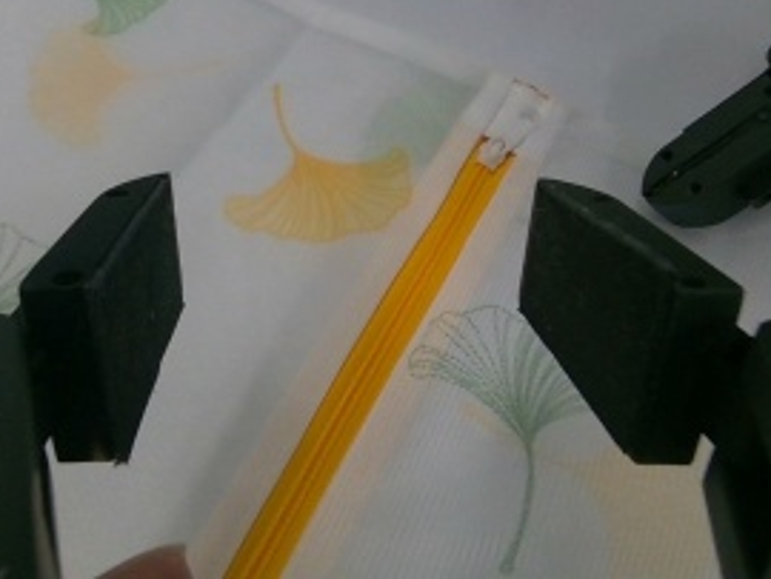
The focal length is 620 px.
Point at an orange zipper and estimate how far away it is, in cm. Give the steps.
Pixel: (378, 352)
Edge pixels: (350, 353), (390, 376)
Size in the image = sqrt((390 - 350)^2 + (376 - 353)^2) = 46 px
True size: about 1.1 cm
Depth = focal length * true size / size in the image = 620 * 1.1 / 46 = 14.8 cm
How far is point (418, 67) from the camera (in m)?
0.208
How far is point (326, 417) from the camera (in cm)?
14.5
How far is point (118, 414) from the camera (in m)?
0.078
